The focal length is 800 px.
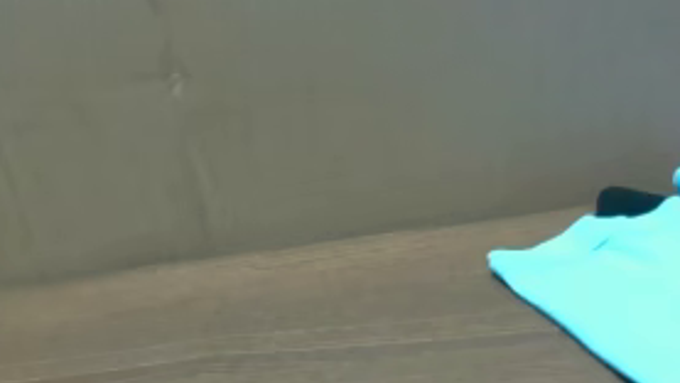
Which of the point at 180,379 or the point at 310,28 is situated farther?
the point at 310,28

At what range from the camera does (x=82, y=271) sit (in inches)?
25.61

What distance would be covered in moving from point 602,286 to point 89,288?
0.372m

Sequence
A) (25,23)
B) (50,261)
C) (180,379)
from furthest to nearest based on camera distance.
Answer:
(50,261) → (25,23) → (180,379)

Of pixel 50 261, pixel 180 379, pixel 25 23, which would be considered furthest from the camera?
pixel 50 261

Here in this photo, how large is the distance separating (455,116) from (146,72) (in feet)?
0.765

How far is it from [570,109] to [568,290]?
0.173m

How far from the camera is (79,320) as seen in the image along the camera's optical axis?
56.8 cm

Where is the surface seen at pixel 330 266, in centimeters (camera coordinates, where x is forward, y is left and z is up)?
(59.8, 0.9, -5.6)

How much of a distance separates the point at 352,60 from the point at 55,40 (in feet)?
0.726

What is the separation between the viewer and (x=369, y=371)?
46.1cm

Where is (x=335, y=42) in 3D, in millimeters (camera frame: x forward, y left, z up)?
(602, 7, 107)

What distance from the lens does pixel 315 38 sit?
1.969 ft

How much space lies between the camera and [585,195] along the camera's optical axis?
65.3 cm

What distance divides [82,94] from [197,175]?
10.9 cm

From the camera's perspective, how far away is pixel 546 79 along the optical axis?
0.621 meters

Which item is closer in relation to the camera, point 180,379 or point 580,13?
point 180,379

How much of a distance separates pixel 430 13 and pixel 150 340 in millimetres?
303

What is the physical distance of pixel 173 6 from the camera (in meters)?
0.584

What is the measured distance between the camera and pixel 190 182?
63.2 centimetres

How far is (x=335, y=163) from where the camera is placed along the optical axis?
2.079ft

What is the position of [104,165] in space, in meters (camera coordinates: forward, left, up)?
(0.621, 0.188, 0.022)
